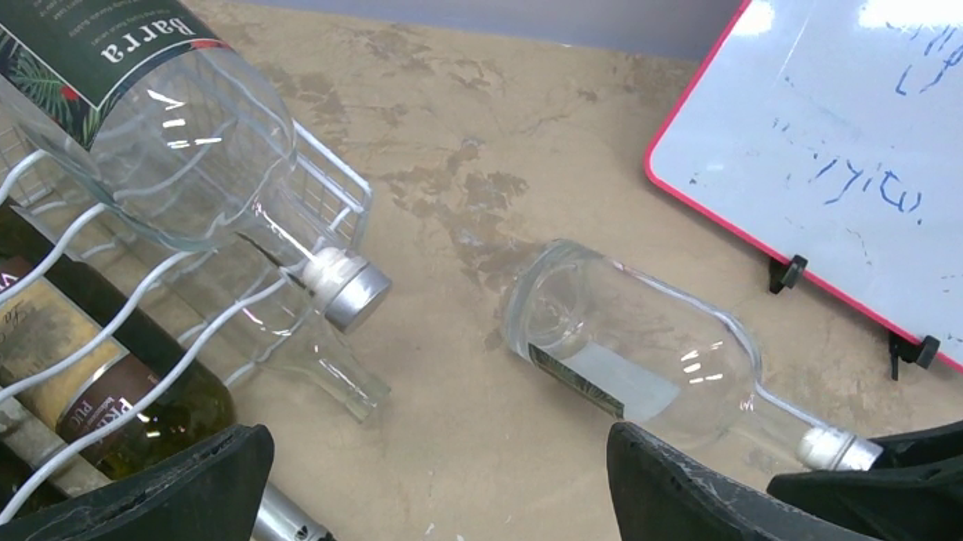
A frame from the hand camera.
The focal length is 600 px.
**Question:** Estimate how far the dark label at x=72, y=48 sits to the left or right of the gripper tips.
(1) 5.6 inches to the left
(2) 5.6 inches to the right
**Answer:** 1

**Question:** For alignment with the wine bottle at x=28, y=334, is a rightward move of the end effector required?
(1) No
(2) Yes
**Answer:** 1

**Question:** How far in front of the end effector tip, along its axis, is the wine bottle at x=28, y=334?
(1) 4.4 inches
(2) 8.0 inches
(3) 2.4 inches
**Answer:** 1

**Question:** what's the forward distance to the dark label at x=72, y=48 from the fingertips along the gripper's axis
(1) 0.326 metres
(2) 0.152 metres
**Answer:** 2

